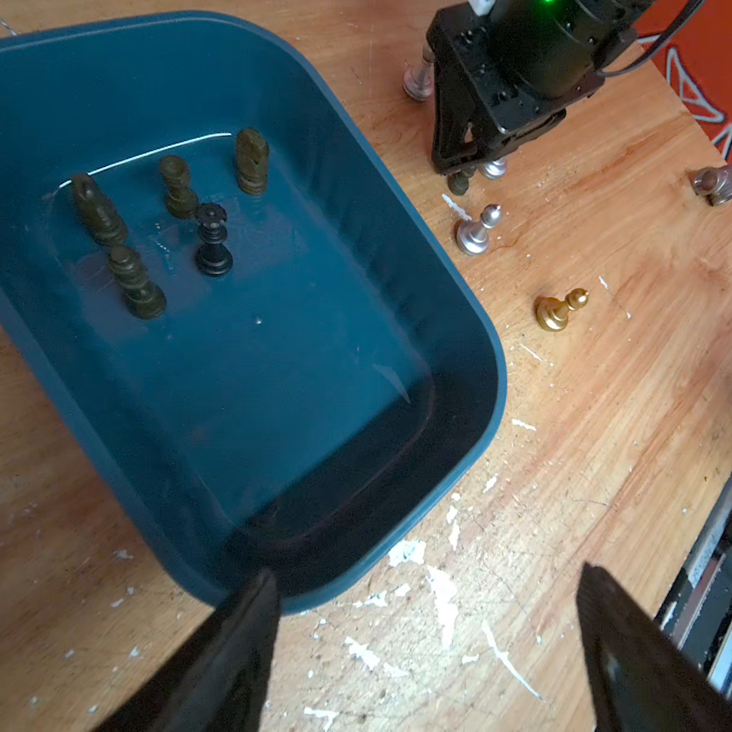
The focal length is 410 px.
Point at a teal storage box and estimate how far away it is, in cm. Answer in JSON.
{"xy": [274, 380], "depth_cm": 22.4}
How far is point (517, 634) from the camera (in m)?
0.237
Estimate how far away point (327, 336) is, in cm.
24.1
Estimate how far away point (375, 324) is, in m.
0.254
